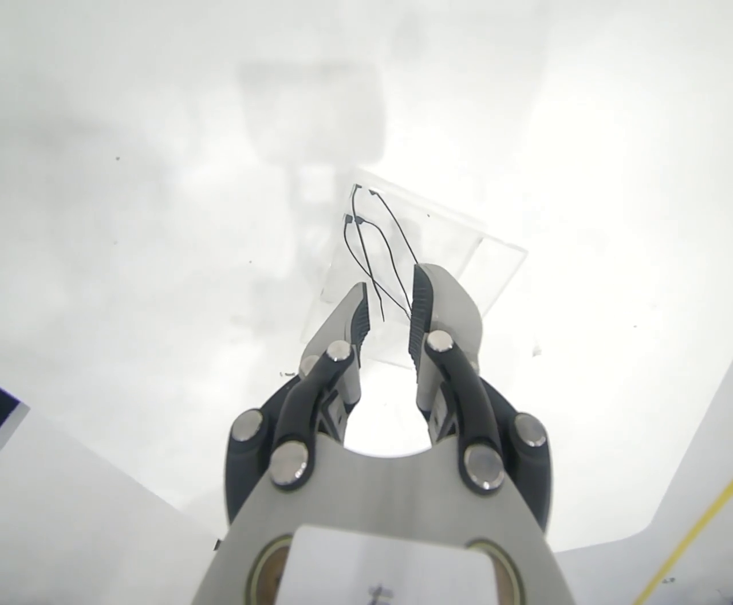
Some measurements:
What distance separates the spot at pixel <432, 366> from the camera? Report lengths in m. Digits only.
0.074

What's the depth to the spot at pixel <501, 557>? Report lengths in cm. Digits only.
5.3

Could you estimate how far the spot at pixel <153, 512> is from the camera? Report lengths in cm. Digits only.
143.7

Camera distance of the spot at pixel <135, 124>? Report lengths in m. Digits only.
0.125

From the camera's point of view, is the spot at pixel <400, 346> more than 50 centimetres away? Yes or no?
no

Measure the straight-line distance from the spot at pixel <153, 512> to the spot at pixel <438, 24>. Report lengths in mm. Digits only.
2360

